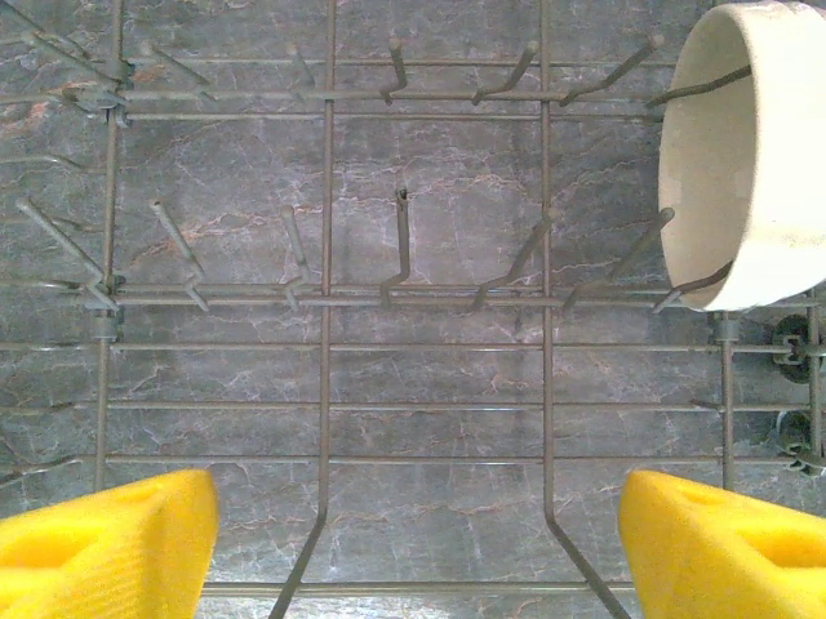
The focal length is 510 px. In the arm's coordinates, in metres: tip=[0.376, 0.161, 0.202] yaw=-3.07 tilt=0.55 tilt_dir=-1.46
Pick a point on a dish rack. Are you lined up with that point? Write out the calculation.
Dish rack: at (105, 87)
Spot straight below the gripper: (425, 402)
Error right in the image ≈ -0.156 m
Error up in the image ≈ 0.156 m
Image right, in the arm's axes = (cos(yaw), sin(yaw)) = (cos(-3.07), sin(-3.07)) = (-0.997, -0.072)
Image up, in the arm's axes = (-sin(yaw), cos(yaw)) = (0.072, -0.997)
Move = error right × image right + error up × image up = -0.156 × (-0.997, -0.072) + 0.156 × (0.072, -0.997) = (0.167, -0.144) m
New position = tip + move = (0.376, 0.161) + (0.167, -0.144) = (0.543, 0.017) m
Distance to move = √(0.167² + (-0.144)²) = 0.221 m
Lined up (within 0.02 m)? 0.221 ≥ 0.02, so no
